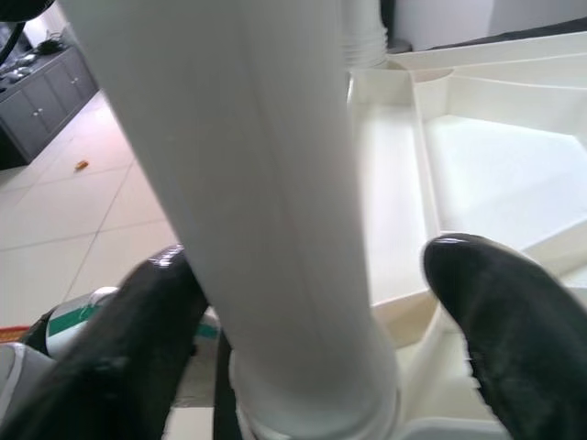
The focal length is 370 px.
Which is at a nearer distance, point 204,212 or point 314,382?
point 204,212

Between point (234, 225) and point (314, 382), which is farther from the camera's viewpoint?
point (314, 382)

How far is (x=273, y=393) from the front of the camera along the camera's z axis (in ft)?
0.277

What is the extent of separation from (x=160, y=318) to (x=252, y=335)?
18 millimetres

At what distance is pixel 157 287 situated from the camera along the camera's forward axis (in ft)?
0.235

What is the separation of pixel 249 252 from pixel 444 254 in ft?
0.177

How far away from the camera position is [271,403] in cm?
8.7

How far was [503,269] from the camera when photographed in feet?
0.246

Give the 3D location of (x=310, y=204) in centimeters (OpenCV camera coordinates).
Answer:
(0.3, -0.2, 5.5)

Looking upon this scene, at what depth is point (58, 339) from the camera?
0.324 meters

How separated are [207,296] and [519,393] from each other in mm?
60

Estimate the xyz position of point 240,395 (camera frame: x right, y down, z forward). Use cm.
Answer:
(-1.3, 4.4, 9.2)

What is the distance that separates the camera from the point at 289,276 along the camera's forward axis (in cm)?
6.3

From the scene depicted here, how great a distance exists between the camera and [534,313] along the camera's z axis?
0.215 ft

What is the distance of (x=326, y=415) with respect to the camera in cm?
8.6

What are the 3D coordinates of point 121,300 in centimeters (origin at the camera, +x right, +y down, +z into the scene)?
(-3.1, 1.5, 6.8)

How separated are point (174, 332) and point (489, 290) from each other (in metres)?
0.063

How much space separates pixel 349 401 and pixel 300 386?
14 mm

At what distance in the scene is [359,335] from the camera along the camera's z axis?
0.080 m

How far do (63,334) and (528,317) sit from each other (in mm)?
364

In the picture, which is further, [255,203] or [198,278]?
[198,278]
